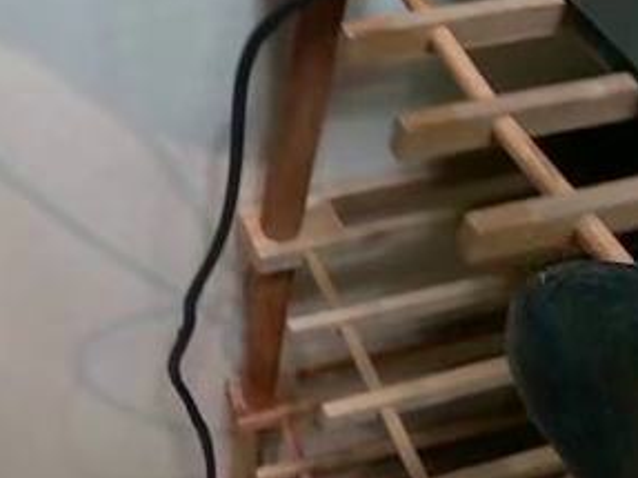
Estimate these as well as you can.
Operator: What's the straight distance from the surface at (145,427) over to the surface at (370,319)? No need to be exact.
Robot: The distance is about 25 cm.
Operator: Compared with the surface at (123,470), is the surface at (350,101) closer to the camera?
Robot: Yes.
Operator: Out of the surface at (281,141) and the surface at (241,434), which is closer in?
Robot: The surface at (281,141) is in front.
Operator: What's the distance from my viewpoint to the surface at (370,319)? No need to be exact.
Robot: It's roughly 45 cm from the lens.
Operator: Tell me the distance from the viewpoint to the surface at (145,427). No need to be exact.
Robot: Roughly 63 cm.
